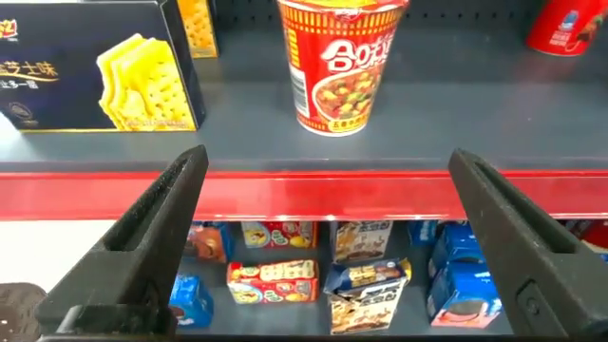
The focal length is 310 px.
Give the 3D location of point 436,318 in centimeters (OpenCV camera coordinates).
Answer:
(23.1, 25.0, 53.6)

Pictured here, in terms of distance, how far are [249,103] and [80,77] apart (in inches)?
5.42

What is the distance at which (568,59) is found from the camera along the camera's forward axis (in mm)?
373

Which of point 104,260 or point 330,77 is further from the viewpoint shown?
point 330,77

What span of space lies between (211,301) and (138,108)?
43.2 centimetres

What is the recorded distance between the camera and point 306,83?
236 mm

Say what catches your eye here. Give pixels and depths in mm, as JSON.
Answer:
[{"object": "cracker box", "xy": [104, 67], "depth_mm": 233}, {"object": "noodle cup", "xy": [339, 62], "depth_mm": 215}]

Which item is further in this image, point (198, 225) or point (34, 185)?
point (198, 225)

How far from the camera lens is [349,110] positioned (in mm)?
249

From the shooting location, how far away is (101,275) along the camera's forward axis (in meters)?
0.070

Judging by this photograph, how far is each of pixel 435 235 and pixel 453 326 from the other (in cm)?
17.1

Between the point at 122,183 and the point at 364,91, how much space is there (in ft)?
0.669

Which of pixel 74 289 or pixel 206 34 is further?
pixel 206 34

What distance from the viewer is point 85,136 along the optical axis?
0.271 m

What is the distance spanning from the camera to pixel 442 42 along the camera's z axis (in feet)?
1.321

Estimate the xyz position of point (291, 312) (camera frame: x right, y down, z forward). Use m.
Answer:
(-0.023, 0.255, 0.576)

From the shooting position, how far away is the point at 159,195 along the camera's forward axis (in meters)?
0.097

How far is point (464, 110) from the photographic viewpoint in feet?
0.955
